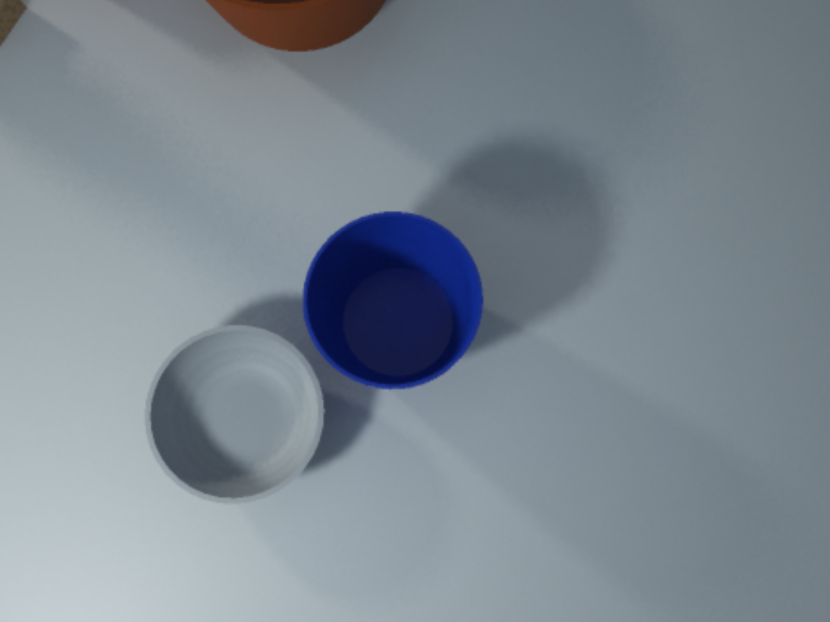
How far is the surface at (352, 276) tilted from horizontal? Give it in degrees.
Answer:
Approximately 73°.
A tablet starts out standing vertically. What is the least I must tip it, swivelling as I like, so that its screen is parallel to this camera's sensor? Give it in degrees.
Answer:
Approximately 78°.
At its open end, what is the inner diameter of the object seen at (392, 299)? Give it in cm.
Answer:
Approximately 9 centimeters.
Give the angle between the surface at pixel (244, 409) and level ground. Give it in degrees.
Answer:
Approximately 0°.
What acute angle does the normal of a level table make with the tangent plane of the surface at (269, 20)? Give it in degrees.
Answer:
Approximately 10°.
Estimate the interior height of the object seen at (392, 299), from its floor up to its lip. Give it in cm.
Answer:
Approximately 6 centimeters.
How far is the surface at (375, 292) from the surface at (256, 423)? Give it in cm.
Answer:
Approximately 10 centimeters.
